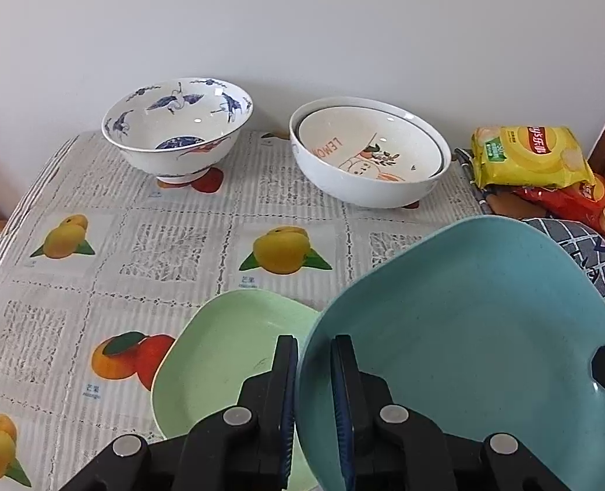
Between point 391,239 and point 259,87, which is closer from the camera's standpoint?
point 391,239

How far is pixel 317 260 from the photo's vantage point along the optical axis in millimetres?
351

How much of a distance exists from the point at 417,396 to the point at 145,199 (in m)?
0.365

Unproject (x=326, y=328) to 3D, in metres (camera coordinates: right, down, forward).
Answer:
(0.008, 0.028, 0.117)

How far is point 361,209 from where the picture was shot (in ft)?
1.355

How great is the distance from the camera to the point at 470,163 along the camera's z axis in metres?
0.489

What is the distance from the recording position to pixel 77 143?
1.493 ft

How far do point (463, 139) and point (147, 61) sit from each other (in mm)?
505

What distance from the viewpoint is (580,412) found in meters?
0.116

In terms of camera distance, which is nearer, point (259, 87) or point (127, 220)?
point (127, 220)

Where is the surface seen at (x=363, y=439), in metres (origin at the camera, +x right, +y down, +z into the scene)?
(0.013, 0.042, 0.069)

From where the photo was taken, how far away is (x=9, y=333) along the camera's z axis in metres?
0.254

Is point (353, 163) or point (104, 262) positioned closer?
point (104, 262)

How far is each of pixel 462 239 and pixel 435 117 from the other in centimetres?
44.3

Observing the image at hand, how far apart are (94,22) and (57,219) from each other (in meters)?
0.281

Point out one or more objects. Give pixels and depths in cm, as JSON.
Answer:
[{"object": "light-green plate", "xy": [225, 363], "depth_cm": 26.3}, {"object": "teal plate", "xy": [470, 352], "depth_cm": 13.5}]

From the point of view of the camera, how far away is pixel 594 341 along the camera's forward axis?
121 mm

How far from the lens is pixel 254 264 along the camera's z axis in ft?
1.110
